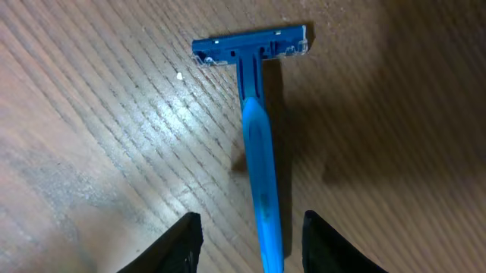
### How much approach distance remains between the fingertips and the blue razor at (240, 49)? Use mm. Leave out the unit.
30

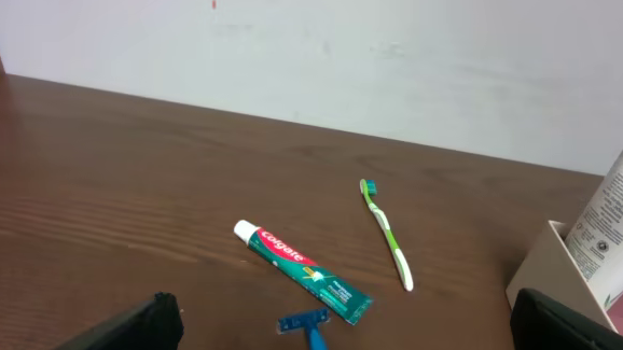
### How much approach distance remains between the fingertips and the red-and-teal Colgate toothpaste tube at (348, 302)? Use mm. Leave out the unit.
148

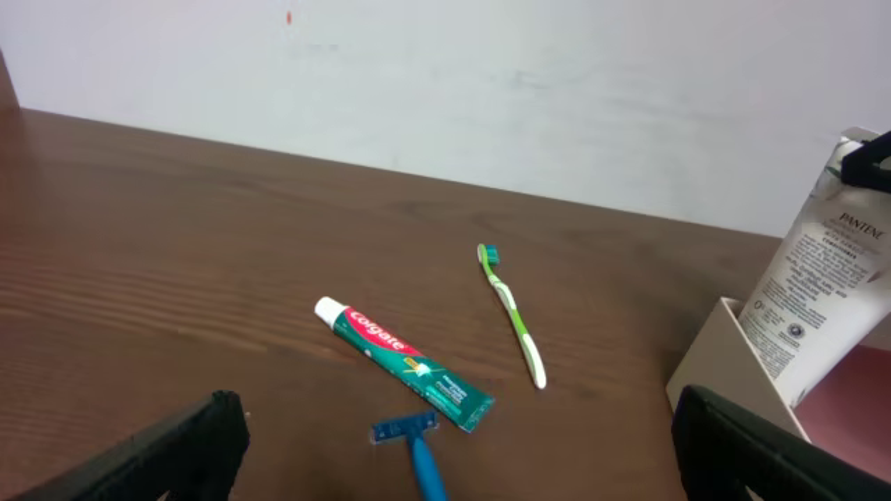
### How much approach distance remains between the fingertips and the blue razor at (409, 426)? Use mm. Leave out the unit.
133

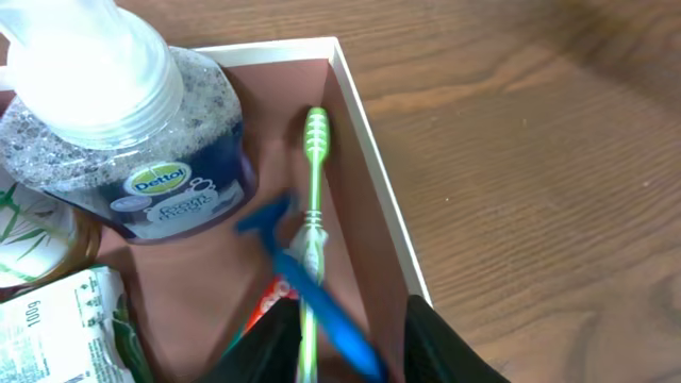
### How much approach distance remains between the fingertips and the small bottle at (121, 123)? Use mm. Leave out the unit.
29

